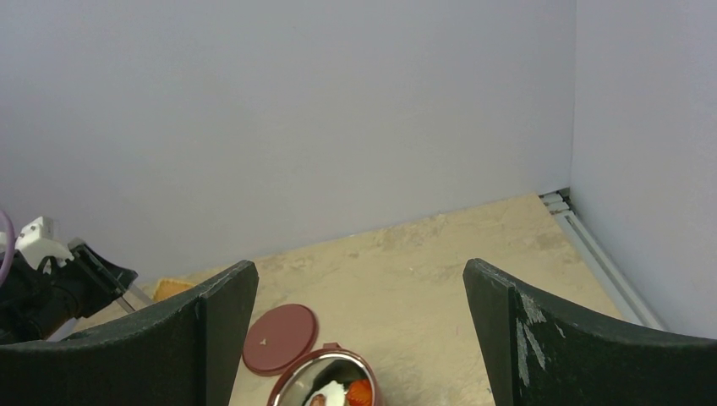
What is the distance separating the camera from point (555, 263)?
0.619 m

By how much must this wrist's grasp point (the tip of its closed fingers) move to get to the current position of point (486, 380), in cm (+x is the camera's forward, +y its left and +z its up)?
(35.2, -16.9, -20.2)

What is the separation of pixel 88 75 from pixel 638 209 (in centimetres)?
91.8

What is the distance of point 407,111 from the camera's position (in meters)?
0.672

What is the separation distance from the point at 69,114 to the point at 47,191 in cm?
20.3

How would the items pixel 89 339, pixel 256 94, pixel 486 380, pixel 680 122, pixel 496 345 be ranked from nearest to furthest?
pixel 89 339
pixel 496 345
pixel 680 122
pixel 486 380
pixel 256 94

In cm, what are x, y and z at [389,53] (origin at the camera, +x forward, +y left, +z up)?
(61.6, -4.1, 25.7)

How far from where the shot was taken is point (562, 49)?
0.614m

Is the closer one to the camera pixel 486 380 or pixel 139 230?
pixel 486 380

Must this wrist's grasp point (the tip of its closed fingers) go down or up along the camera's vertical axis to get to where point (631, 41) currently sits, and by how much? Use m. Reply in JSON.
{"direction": "up", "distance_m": 0.245}

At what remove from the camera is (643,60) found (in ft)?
1.469

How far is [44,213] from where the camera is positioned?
0.788 m

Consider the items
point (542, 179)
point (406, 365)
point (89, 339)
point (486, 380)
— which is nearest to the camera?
point (89, 339)

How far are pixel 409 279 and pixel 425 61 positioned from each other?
0.391m

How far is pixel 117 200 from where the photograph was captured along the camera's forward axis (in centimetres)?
77.1

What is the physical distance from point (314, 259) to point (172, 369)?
29.59 inches

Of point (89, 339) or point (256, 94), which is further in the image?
point (256, 94)

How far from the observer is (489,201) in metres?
0.783

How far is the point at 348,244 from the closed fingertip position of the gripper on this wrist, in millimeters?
686

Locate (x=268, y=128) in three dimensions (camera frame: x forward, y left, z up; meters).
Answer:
(0.687, 0.181, 0.146)

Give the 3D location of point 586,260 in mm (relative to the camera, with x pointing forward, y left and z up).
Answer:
(610, -371, -90)

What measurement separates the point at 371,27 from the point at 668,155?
0.453 m

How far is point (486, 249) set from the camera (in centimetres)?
69.4

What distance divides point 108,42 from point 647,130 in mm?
823

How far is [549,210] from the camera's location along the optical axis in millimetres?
741

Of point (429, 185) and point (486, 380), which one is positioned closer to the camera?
point (486, 380)

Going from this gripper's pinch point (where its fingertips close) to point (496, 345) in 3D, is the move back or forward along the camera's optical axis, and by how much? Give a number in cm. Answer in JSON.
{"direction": "back", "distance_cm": 3.3}
